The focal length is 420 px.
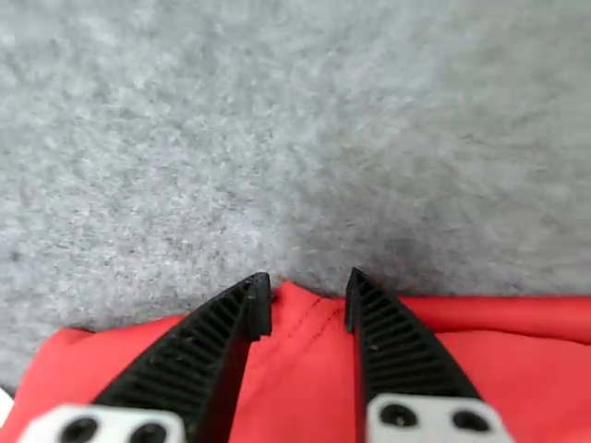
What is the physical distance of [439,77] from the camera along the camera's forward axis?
0.431 ft

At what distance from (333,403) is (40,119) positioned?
12.9 centimetres

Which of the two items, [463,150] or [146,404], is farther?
[463,150]

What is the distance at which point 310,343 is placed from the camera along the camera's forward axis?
0.481 ft

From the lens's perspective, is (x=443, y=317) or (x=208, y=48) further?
(x=443, y=317)

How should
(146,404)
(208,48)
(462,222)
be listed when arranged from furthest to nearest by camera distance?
(462,222), (208,48), (146,404)

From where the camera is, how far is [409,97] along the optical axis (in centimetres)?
13.3

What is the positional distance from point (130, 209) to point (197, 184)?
0.024m

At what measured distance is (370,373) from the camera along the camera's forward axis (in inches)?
3.43

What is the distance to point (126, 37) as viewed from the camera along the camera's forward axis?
0.121m

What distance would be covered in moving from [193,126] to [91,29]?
0.038 m

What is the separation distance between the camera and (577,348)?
0.448 feet

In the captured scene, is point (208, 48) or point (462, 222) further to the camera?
point (462, 222)

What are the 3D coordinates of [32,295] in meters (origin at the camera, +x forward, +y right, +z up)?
(0.150, -0.089, -0.028)

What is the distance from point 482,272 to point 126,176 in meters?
0.131

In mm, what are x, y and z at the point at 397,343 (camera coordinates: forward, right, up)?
(96, 26, -29)

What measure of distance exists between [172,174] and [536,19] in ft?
0.401

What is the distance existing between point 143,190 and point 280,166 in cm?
4.5

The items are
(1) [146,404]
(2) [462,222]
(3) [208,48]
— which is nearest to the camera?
(1) [146,404]

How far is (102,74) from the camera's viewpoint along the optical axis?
0.409 ft

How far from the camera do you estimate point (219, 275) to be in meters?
0.151

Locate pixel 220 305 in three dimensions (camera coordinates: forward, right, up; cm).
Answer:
(11.4, -1.7, -2.4)

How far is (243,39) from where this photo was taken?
123mm
